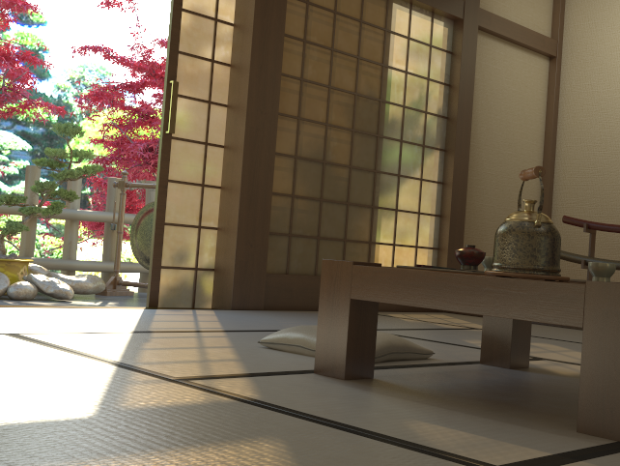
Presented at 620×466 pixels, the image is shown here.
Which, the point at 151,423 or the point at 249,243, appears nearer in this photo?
the point at 151,423

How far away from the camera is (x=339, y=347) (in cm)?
255

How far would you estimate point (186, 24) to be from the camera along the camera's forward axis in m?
4.98

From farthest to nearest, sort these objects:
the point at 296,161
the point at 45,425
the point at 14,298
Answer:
the point at 14,298 → the point at 296,161 → the point at 45,425

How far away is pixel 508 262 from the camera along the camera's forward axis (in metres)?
2.23

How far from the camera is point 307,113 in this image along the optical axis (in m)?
5.53

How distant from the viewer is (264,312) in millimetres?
4983

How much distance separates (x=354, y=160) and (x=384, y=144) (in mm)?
327

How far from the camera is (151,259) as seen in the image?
4.87 meters

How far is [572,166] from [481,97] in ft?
3.78

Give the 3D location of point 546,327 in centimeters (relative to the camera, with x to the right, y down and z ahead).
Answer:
(154, 61, 563)

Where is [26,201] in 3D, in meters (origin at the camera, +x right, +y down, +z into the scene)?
(-2.35, -0.26, 7.06)

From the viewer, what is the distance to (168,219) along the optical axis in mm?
4940

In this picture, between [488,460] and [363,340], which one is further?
[363,340]

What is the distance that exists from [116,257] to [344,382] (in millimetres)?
4986

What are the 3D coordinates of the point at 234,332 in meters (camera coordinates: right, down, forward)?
(-0.33, 0.43, 3.71)

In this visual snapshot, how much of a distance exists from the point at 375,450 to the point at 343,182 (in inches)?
166

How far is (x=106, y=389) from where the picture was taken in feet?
6.79

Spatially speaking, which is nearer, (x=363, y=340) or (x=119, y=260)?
(x=363, y=340)

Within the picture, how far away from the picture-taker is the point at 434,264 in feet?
21.3

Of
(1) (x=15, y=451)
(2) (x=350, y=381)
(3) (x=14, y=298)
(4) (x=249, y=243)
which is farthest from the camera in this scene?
(3) (x=14, y=298)

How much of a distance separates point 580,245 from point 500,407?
530cm

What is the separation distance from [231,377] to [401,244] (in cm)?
393
